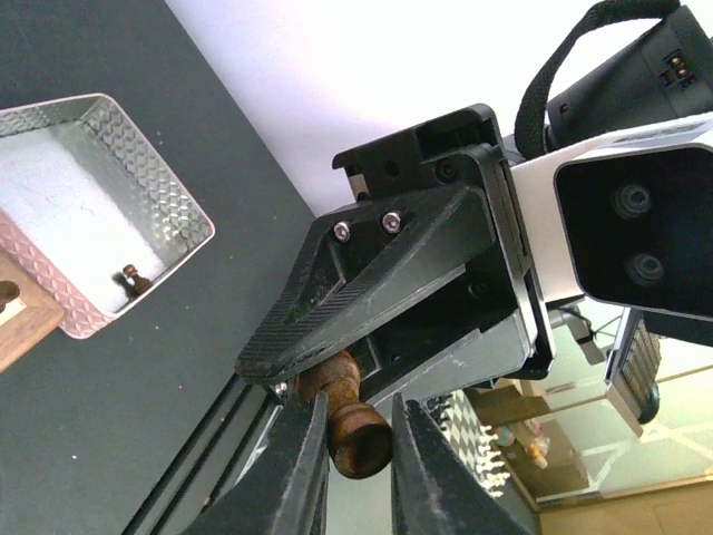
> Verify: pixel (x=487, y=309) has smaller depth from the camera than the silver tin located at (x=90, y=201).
yes
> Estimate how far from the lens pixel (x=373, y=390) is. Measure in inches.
It's roughly 4.5 in from the lens.
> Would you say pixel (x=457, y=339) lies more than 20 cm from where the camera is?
no
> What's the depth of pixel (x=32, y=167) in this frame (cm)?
I'd say 37.6 cm.
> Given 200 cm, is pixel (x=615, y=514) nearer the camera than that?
no
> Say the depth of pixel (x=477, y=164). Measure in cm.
Somewhere near 12.9 cm.
